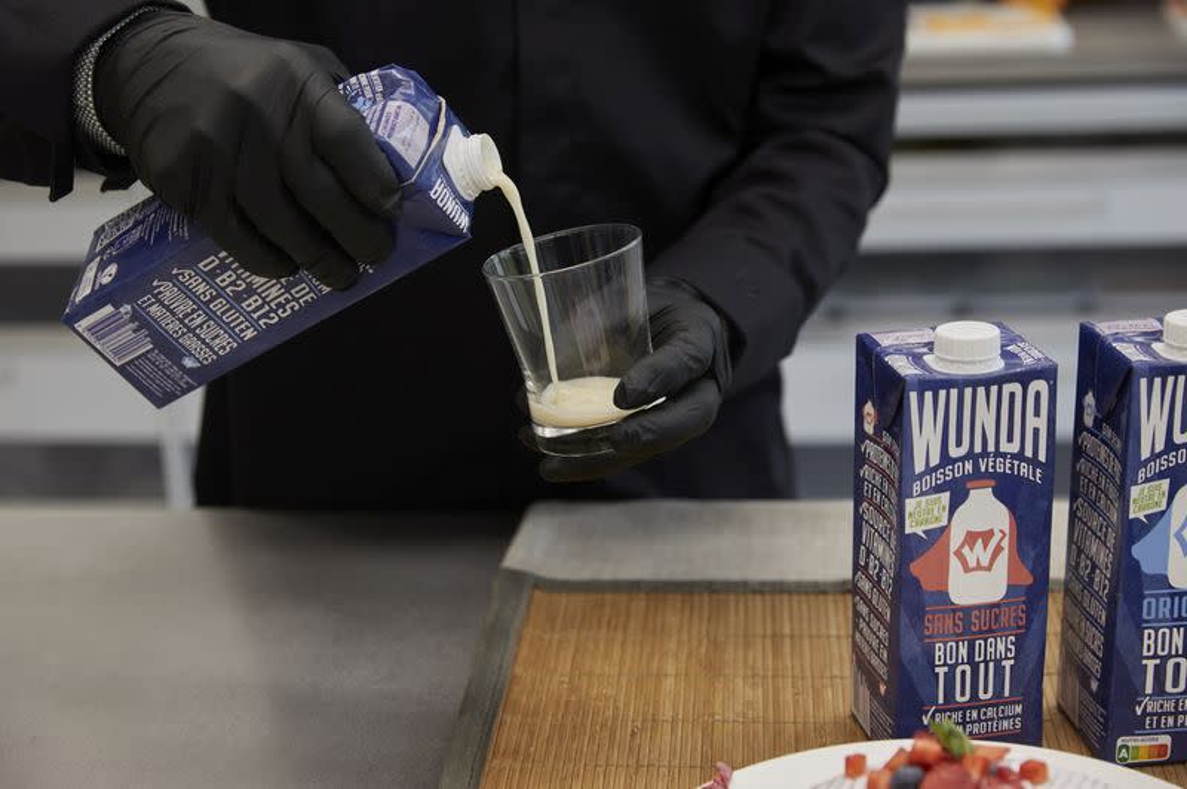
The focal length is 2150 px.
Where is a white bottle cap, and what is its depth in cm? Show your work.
Position in the image: (968, 347)
Endpoints: (935, 349), (1000, 346)
Size in the image = √((1000 − 935)² + (349 − 346)²) = 65 px
Real size ≈ 3.2 cm
Depth = focal length × real size ÷ size in the image = 2150 × 3.2 ÷ 65 = 105.8 cm
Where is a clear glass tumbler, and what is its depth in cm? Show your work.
Position in the image: (574, 328)
Endpoints: (571, 456), (577, 227)
Size in the image = √((577 − 571)² + (456 − 227)²) = 229 px
Real size ≈ 12.4 cm
Depth = focal length × real size ÷ size in the image = 2150 × 12.4 ÷ 229 = 116.4 cm
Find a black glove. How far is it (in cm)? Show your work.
Position in the image: (250, 144)
Endpoints: (116, 37), (389, 251)
Size in the image = √((389 − 116)² + (251 − 37)²) = 347 px
Real size ≈ 18.0 cm
Depth = focal length × real size ÷ size in the image = 2150 × 18.0 ÷ 347 = 111.5 cm
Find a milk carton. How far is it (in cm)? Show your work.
Position in the image: (244, 312)
Endpoints: (92, 347), (487, 137)
Size in the image = √((487 − 92)² + (347 − 137)²) = 447 px
Real size ≈ 24.3 cm
Depth = focal length × real size ÷ size in the image = 2150 × 24.3 ÷ 447 = 116.9 cm
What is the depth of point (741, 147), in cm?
154.4
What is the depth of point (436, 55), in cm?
144.0
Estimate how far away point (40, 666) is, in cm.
128.5
